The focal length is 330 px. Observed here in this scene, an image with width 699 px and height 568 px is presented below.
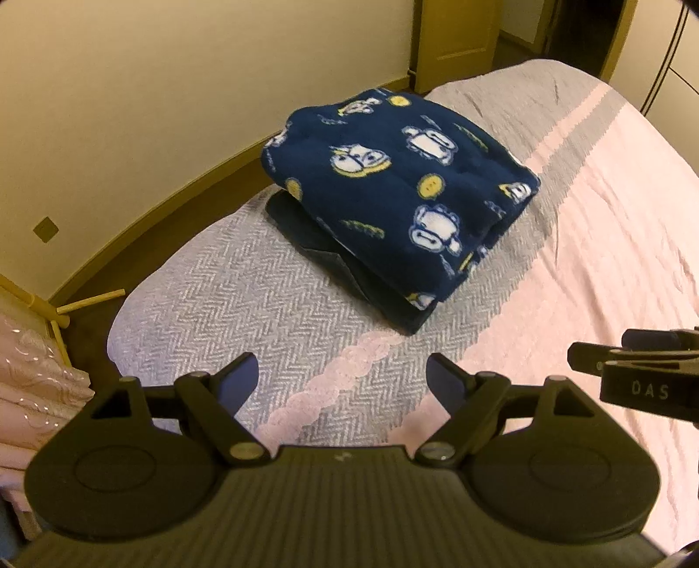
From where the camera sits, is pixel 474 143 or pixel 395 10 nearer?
pixel 474 143

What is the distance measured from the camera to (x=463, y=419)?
0.073 m

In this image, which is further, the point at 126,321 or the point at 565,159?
the point at 565,159

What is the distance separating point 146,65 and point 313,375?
1.068 m

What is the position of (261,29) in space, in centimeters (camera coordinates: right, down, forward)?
(-30.6, -91.7, 87.8)

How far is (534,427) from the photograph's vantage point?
6.2cm

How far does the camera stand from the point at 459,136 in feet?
1.123

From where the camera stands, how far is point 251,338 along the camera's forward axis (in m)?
0.357

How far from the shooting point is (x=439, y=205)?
308 millimetres

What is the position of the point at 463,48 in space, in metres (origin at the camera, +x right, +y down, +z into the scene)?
(0.684, -1.368, 1.442)

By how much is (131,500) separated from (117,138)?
1221 mm

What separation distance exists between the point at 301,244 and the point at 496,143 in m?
0.280

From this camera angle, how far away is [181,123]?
3.245 feet

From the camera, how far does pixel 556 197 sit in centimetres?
46.8

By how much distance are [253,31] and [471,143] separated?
1020 mm

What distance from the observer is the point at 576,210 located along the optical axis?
1.506 ft

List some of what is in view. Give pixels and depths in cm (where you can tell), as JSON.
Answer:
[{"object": "bed", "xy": [227, 306], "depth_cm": 37.5}, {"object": "small square plate", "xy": [45, 230]}, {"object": "cream wall", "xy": [174, 88], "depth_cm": 85.6}, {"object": "wooden door", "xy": [454, 39], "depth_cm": 134.8}]

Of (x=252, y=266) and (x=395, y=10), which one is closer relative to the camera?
(x=252, y=266)
